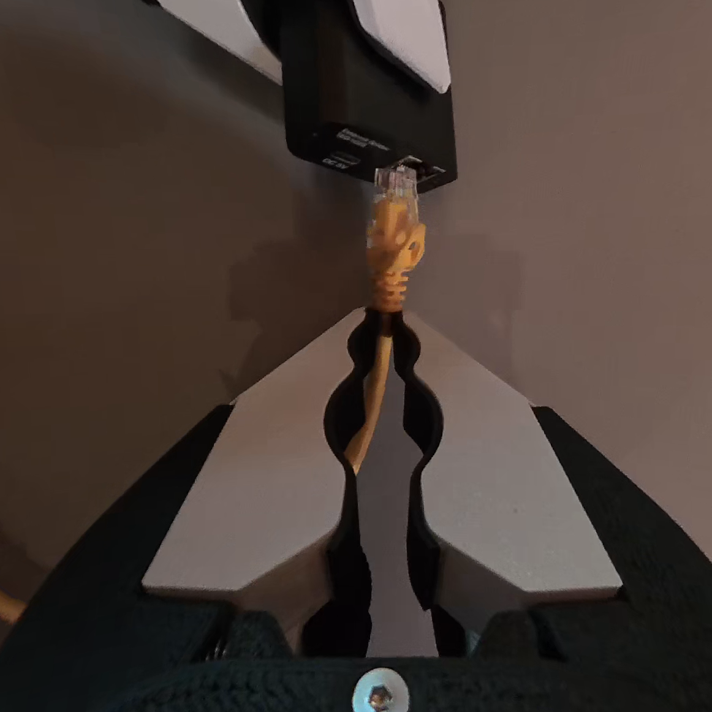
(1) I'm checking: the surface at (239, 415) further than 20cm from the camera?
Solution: No.
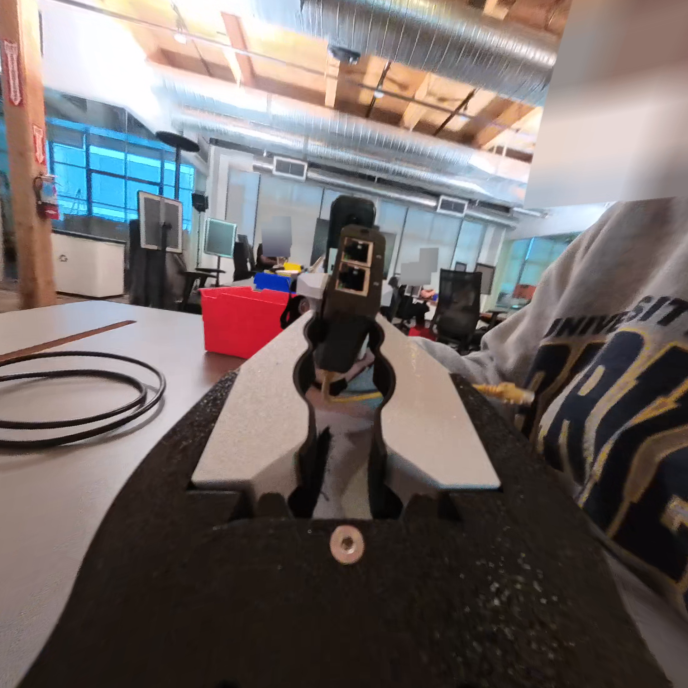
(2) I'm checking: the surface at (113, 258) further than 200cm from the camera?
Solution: Yes.
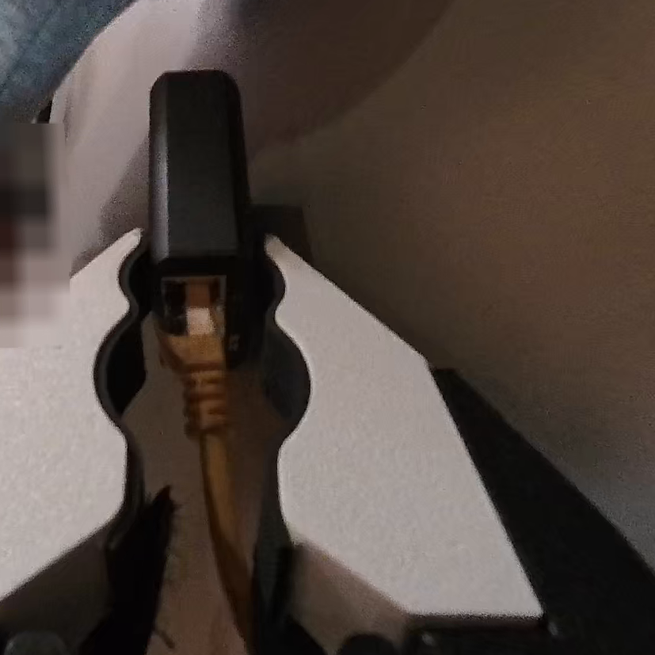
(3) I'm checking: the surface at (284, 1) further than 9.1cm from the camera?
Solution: Yes.
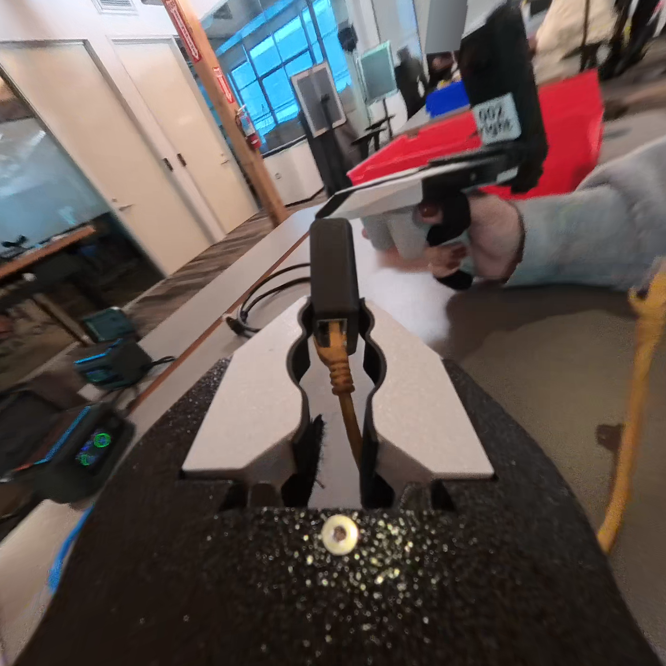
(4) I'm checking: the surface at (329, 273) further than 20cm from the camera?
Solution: No.
